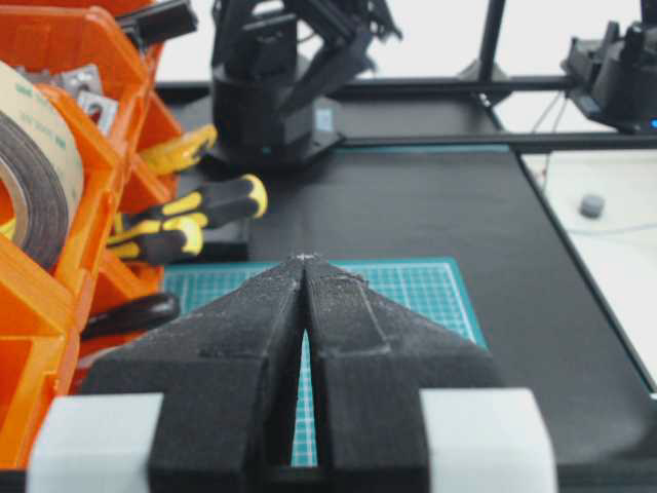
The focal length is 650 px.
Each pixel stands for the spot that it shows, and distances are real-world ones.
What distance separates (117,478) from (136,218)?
360 millimetres

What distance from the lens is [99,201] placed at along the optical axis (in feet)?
0.935

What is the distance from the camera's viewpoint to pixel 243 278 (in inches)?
24.49

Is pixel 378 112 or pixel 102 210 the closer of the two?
pixel 102 210

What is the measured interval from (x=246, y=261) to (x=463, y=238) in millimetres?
225

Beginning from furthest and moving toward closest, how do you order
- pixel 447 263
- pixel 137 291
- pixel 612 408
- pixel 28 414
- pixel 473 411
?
pixel 447 263 > pixel 612 408 > pixel 137 291 > pixel 28 414 > pixel 473 411

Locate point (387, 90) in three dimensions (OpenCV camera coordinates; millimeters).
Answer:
(102, -217, 935)

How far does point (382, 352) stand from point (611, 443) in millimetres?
485

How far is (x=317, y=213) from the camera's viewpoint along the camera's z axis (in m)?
0.705

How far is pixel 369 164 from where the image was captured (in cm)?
78.1

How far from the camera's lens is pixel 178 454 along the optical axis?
0.208ft

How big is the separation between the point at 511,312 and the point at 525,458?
0.557m

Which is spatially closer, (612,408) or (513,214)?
(612,408)

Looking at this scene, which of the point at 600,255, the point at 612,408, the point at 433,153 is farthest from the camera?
the point at 600,255

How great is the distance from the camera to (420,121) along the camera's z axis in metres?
0.873

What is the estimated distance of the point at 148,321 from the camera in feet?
1.154

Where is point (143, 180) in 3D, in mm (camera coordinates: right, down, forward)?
(-114, -41, 429)

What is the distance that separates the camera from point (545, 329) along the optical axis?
0.581 m

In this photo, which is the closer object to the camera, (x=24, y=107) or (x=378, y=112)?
(x=24, y=107)

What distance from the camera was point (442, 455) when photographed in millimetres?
64

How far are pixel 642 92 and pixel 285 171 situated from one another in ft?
1.501

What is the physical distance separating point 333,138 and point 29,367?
610 mm

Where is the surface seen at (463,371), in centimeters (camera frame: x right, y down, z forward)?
(1.7, 1.5, 7.4)
